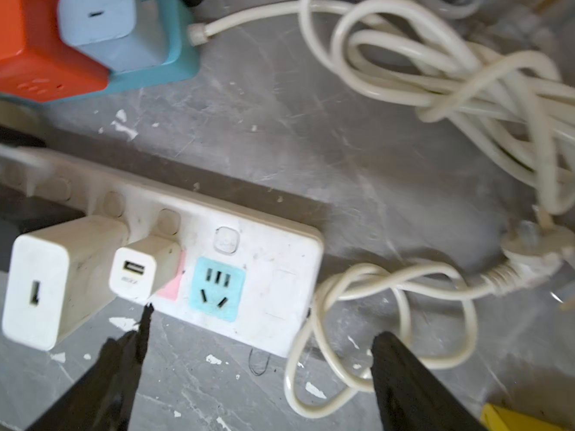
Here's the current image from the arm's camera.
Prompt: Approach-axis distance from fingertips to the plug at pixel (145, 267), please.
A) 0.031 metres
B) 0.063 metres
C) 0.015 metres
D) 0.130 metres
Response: B

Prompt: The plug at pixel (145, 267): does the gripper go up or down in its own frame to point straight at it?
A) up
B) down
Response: B

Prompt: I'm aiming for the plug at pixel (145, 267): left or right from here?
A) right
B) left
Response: B

